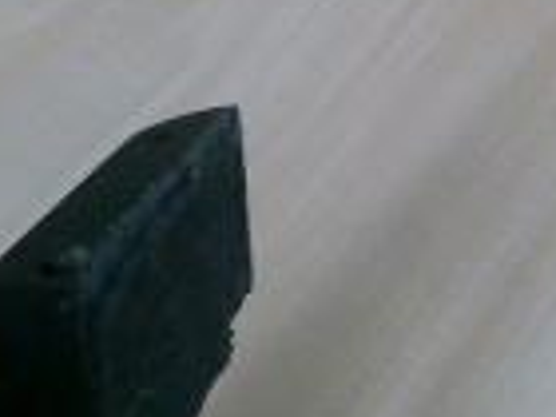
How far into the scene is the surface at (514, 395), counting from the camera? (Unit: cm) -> 19.7 centimeters.
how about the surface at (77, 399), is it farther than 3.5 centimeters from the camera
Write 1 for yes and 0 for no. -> 1
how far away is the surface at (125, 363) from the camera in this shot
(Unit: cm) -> 7.6 centimeters.
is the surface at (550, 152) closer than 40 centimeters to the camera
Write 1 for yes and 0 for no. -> 1
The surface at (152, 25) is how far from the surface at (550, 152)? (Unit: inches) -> 4.2 inches.
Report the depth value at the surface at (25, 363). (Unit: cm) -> 7.2 centimeters.
